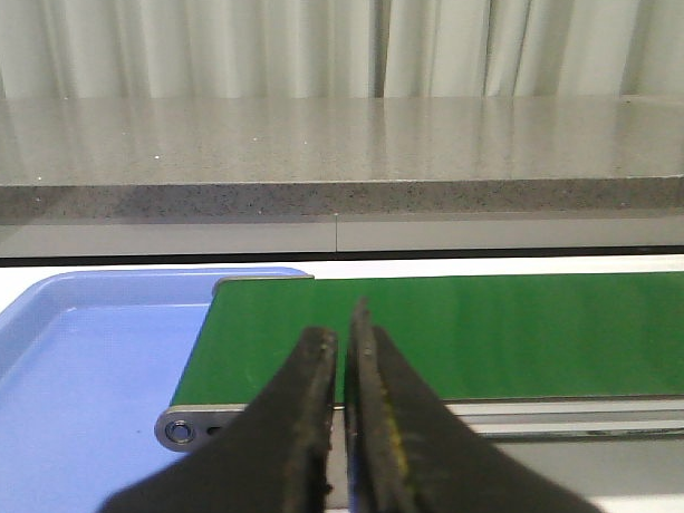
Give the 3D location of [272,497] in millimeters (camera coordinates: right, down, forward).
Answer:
(-7, 26, 61)

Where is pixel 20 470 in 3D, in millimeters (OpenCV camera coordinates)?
(-201, 134, 352)

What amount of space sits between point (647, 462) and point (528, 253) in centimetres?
32.2

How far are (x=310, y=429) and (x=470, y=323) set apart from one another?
1.036ft

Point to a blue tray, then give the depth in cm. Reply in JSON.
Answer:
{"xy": [78, 383], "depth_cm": 42.9}

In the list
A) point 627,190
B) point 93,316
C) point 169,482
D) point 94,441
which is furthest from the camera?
point 627,190

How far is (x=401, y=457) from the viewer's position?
69mm

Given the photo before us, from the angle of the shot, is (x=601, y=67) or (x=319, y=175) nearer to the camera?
(x=319, y=175)

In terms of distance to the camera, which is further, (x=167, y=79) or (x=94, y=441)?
(x=167, y=79)

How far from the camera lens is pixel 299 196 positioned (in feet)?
1.968

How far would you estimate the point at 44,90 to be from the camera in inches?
45.86

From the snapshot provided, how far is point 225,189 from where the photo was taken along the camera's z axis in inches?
23.37

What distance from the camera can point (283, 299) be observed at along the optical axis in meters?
0.416

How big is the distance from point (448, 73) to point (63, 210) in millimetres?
844

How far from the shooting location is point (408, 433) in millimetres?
75

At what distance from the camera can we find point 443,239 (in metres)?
0.629

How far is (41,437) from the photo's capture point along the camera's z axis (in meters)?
0.378

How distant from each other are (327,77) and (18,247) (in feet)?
2.485
